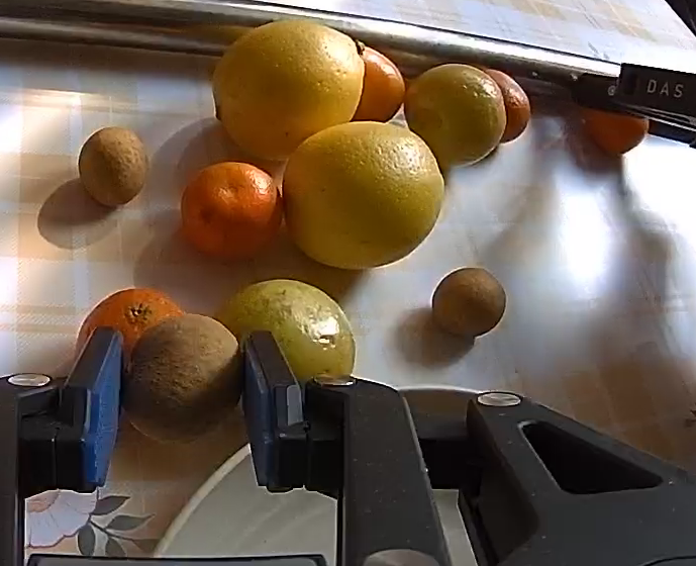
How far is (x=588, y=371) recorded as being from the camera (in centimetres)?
31.4

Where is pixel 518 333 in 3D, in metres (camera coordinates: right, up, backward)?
(0.071, -0.022, -0.310)

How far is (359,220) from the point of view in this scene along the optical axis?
0.26 meters

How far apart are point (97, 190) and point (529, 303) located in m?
0.18

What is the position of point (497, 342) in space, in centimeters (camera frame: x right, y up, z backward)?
(6.1, -2.5, -30.4)

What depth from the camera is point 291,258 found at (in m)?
0.28

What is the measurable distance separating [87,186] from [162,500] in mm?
115

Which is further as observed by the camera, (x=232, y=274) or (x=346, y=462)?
(x=232, y=274)

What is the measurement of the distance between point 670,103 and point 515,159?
87 mm

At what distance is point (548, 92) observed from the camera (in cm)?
40.8

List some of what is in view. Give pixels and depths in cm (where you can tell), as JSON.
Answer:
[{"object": "white plate", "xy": [254, 512], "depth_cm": 21.1}, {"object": "brown kiwi", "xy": [183, 375], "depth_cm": 13.6}, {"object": "yellow-green citrus", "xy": [291, 321]}]

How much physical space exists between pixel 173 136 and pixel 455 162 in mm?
126

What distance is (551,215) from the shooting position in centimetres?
36.3

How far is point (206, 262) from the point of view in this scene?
0.881 ft

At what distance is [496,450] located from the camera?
90mm

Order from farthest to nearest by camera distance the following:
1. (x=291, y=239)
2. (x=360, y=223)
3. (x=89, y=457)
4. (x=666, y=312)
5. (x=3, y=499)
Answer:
(x=666, y=312) > (x=291, y=239) > (x=360, y=223) > (x=89, y=457) > (x=3, y=499)

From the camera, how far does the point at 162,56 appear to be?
0.32m

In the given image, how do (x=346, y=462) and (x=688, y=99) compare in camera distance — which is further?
(x=688, y=99)
